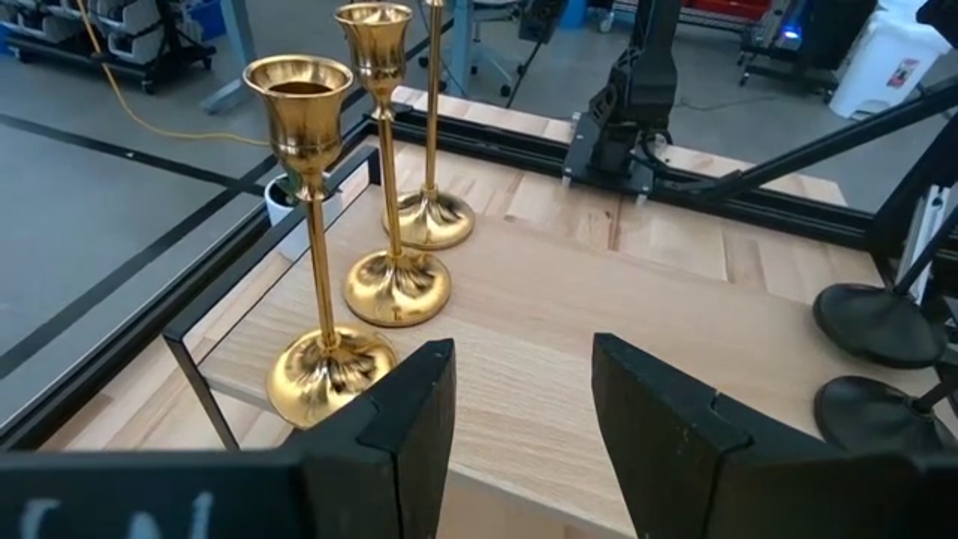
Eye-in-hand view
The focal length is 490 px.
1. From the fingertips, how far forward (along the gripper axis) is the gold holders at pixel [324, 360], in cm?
11.6 centimeters.
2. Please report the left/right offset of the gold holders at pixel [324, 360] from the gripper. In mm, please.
Left by 90 millimeters.
